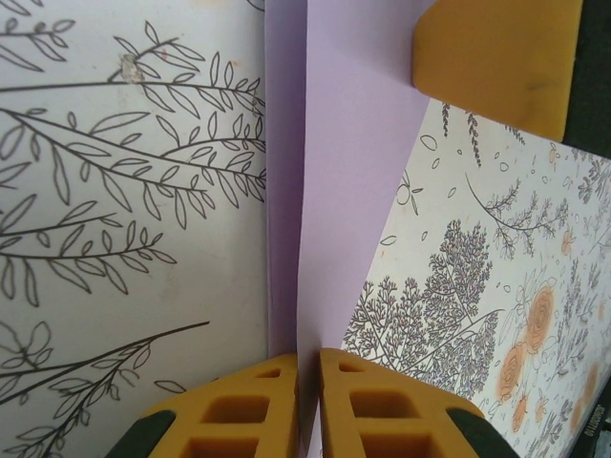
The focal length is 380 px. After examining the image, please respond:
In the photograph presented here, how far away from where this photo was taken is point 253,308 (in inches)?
3.35

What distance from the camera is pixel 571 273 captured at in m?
0.247

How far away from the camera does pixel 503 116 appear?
0.211 feet

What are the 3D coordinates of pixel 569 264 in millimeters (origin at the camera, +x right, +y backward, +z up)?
(174, -241, -23)

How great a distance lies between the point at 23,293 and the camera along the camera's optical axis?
5.7cm

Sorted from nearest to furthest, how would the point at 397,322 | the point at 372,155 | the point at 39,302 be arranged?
the point at 39,302
the point at 372,155
the point at 397,322

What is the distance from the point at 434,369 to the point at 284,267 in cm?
9.0

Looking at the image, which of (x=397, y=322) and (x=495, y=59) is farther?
(x=397, y=322)

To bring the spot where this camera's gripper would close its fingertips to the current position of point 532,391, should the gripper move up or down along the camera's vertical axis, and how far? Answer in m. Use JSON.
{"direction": "down", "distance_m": 0.063}

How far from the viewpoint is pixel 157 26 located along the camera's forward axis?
0.212 feet

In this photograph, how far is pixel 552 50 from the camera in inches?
2.18

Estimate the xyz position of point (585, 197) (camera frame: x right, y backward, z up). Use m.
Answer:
(0.188, -0.246, 0.021)

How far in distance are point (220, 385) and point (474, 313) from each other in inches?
4.88

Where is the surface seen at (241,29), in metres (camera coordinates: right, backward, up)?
(-0.012, -0.075, 0.040)

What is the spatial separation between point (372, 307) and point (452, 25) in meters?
0.076

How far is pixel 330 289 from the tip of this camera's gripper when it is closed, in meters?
0.021

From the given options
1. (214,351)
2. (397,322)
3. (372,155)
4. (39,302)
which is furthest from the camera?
(397,322)

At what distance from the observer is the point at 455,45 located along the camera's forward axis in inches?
2.92

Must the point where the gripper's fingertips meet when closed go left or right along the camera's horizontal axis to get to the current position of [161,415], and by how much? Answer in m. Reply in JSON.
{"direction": "left", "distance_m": 0.025}

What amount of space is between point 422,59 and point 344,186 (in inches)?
1.36

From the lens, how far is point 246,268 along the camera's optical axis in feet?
0.271

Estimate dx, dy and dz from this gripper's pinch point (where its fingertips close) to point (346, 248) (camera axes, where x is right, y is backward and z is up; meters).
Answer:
(0.010, -0.007, 0.030)

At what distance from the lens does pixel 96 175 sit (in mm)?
62

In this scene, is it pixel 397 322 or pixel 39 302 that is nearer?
pixel 39 302

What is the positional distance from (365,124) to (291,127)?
0.024 meters

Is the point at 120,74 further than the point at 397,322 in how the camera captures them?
No
